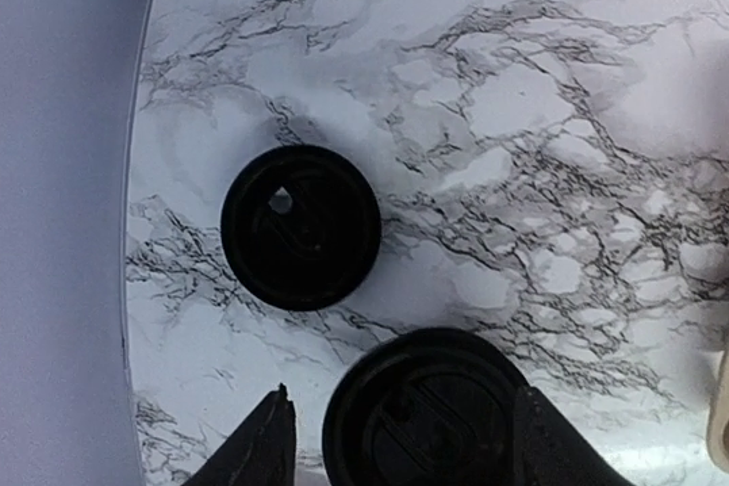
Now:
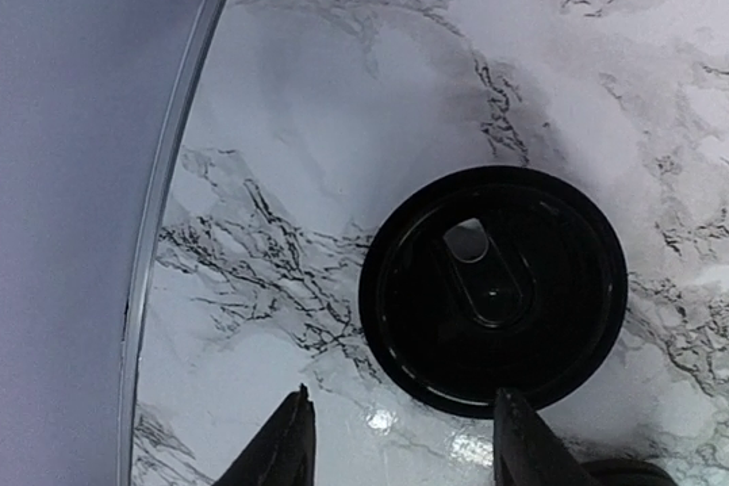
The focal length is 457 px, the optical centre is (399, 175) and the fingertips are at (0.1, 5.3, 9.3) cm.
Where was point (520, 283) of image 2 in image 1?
[318, 219]
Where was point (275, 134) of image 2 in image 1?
[174, 178]
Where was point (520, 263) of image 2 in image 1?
[314, 206]
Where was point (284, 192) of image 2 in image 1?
[186, 210]
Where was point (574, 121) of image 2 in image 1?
[326, 114]
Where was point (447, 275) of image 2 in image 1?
[277, 227]
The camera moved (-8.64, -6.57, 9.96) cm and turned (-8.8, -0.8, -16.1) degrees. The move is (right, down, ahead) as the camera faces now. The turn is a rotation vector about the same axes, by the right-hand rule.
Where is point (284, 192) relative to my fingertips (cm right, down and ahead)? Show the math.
Match in image 1: (186, 210)
Lens distortion: noticeable, but triangulation still works here
Without the rotation = (186, 210) rotated by (8.8, 0.8, 16.1) degrees = (200, 81)
Parallax in y = 81 − 192 = -111 px
Pixels from centre = 81 − 175 = -94 px
Depth = (focal length × move down − pixels from centre × move ahead) / parallax = (457 × (-6.57) − (-94) × 9.96) / (-111) = (-3002.49 − (-936.24)) / (-111) = -2066.25 / (-111) = 18.6 cm
Right of the camera = (x − centre x) × depth / focal length = (284 − 399) × 18.6 / 457 = -4.7 cm
Down from the camera = (y − centre y) × depth / focal length = (192 − 175) × 18.6 / 457 = 0.7 cm
Offset = (right, down, depth) − fingertips = (-4.7, 0.7, 18.6) − (0.1, 5.3, 9.3) = (-4.8, -4.6, 9.3) cm
Between the fingers? no
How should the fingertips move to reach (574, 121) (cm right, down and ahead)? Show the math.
Match in image 1: (326, 114)
Lens distortion: small
Without the rotation = (326, 114) rotated by (8.8, 0.8, 16.1) degrees = (360, 24)
Parallax in x = 360 − 574 = -214 px
Pixels from centre = 360 − 399 = -39 px
Depth = (focal length × move right − pixels from centre × move ahead) / parallax = (457 × (-8.64) − (-39) × 9.96) / (-214) = (-3948.48 − (-388.44)) / (-214) = -3560.04 / (-214) = 16.6 cm
Right of the camera ≈ 6.7 cm
Down from the camera ≈ -2.1 cm
Offset = (right, down, depth) − fingertips = (6.7, -2.1, 16.6) − (0.1, 5.3, 9.3) = (6.6, -7.4, 7.3) cm
Between the fingers? no
